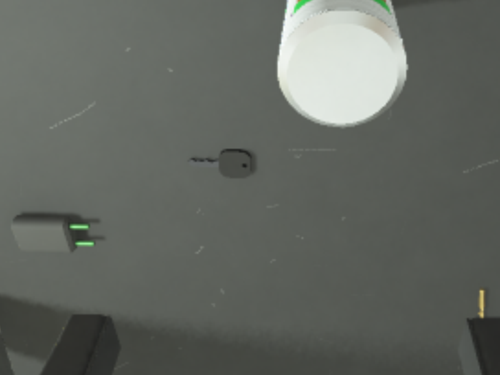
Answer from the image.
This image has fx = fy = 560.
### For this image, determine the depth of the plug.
44.6 cm.

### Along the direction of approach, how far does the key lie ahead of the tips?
25.5 cm.

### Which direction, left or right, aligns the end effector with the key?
Left.

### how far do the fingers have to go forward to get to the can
12.4 cm.

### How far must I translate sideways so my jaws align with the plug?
Left: 20.6 cm.

